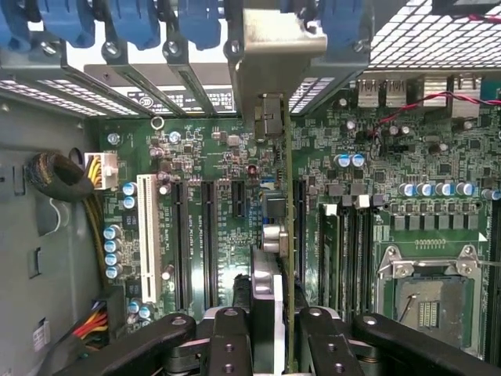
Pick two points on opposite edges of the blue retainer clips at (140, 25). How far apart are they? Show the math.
Physical span ≈ 1.3 cm
Endpoints: (113, 25), (159, 25)
Span in pixels = 159 − 113 = 46 px
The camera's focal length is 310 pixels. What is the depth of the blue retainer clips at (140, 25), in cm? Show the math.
Distance from the camera = focal length × physical span / span in pixels = 310 × 1.3 / 46 = 8.8 cm
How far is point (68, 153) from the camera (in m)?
0.19
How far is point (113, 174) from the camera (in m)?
0.20
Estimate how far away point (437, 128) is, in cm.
21.1
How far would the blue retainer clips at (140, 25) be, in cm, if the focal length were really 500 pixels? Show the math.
Distance from the camera = focal length × physical span / span in pixels = 500 × 1.3 / 46 = 14.1 cm
